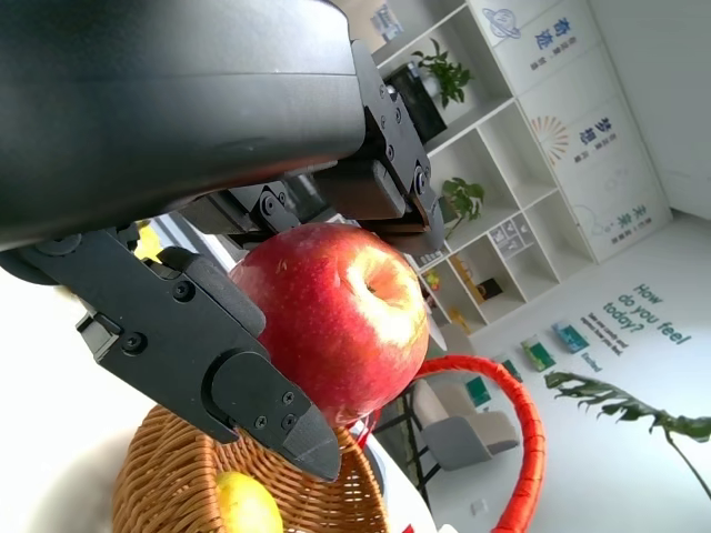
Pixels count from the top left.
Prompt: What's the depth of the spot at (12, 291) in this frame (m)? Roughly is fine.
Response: Roughly 0.26 metres.

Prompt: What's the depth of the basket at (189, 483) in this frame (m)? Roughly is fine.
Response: Roughly 0.19 metres.

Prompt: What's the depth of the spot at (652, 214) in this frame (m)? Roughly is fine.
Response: Roughly 3.73 metres.

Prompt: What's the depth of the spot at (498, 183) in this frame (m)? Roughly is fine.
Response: Roughly 3.89 metres.

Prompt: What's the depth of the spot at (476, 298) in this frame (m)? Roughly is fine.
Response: Roughly 4.23 metres.

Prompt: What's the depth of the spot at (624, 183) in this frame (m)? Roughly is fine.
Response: Roughly 3.62 metres.

